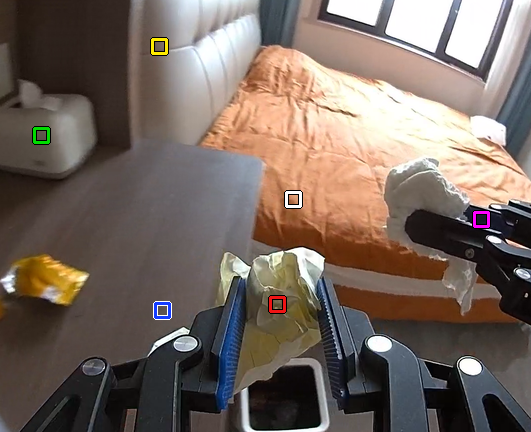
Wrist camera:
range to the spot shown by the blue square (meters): 0.258
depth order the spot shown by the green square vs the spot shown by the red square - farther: spot shown by the green square
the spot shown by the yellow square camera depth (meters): 0.560
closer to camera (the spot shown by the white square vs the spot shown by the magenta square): spot shown by the magenta square
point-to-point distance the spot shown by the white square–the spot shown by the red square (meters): 0.736
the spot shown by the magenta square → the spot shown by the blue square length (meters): 0.260
